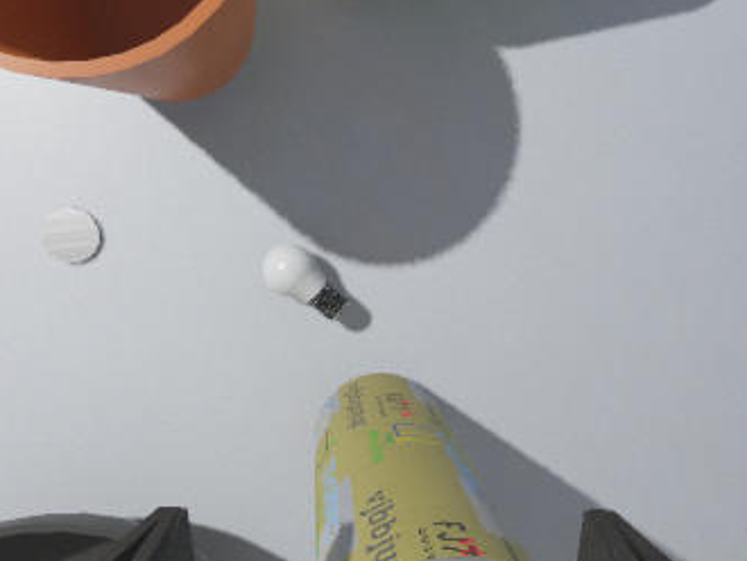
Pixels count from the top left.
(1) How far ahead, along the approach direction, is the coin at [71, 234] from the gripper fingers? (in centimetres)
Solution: Around 13.0 centimetres to go.
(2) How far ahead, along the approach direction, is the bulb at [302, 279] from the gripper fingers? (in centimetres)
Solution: Around 12.1 centimetres to go.
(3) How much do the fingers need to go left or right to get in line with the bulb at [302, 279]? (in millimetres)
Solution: It comes to 30 millimetres left.
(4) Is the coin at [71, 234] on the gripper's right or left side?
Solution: Looks like left.
